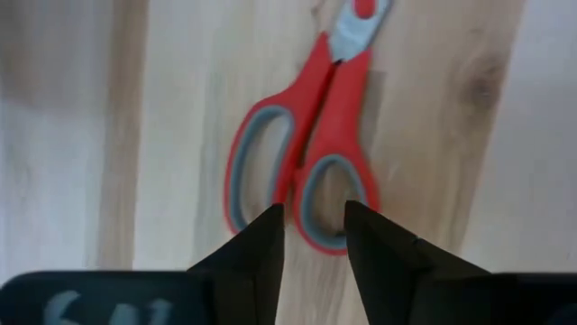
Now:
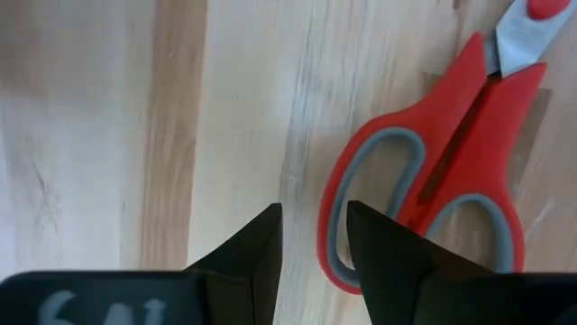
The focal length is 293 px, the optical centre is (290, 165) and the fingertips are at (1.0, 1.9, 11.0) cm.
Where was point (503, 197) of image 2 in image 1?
[354, 156]
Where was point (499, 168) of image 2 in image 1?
[347, 132]
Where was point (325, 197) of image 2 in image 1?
[229, 166]
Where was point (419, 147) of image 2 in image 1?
[289, 120]
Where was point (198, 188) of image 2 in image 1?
[142, 170]
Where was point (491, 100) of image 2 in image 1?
[335, 81]
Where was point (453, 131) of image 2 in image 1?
[311, 106]
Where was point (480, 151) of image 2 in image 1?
[332, 120]
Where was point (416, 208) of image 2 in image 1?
[293, 171]
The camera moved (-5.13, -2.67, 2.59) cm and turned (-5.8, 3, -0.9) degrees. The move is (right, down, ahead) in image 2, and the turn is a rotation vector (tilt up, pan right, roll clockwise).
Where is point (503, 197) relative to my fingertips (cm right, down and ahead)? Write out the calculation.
In image 1: (354, 156)
Lens distortion: small
Corrected for the turn = (354, 156) rotated by (5.8, -3, 0.9) degrees = (339, 127)
Disparity in x = 339 − 503 = -164 px
Pixels from centre = 339 − 290 = 49 px
Depth = (focal length × move right − pixels from centre × move ahead) ÷ disparity = (293 × (-5.13) − 49 × 2.59) ÷ (-164) = (-1503.09 − 126.91) ÷ (-164) = -1630 ÷ (-164) = 9.9 cm
Right of the camera = (x − centre x) × depth ÷ focal length = (503 − 290) × 9.9 ÷ 293 = 7.2 cm
Down from the camera = (y − centre y) × depth ÷ focal length = (197 − 165) × 9.9 ÷ 293 = 1.1 cm
Offset = (right, down, depth) − fingertips = (7.2, 1.1, 9.9) − (1.0, 1.9, 11.0) = (6.2, -0.8, -1.1) cm
Between the fingers? no
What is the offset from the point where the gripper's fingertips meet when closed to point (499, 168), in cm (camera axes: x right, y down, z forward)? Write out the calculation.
In image 1: (347, 132)
Lens distortion: small
Corrected for the turn = (347, 132) rotated by (5.8, -3, 0.9) degrees = (333, 103)
Disparity in x = 333 − 499 = -166 px
Pixels from centre = 333 − 290 = 43 px
Depth = (focal length × move right − pixels from centre × move ahead) ÷ disparity = (293 × (-5.13) − 43 × 2.59) ÷ (-166) = (-1503.09 − 111.37) ÷ (-166) = -1614.46 ÷ (-166) = 9.7 cm
Right of the camera = (x − centre x) × depth ÷ focal length = (499 − 290) × 9.7 ÷ 293 = 6.9 cm
Down from the camera = (y − centre y) × depth ÷ focal length = (168 − 165) × 9.7 ÷ 293 = 0.1 cm
Offset = (right, down, depth) − fingertips = (6.9, 0.1, 9.7) − (1.0, 1.9, 11.0) = (5.9, -1.8, -1.3) cm
Between the fingers? no
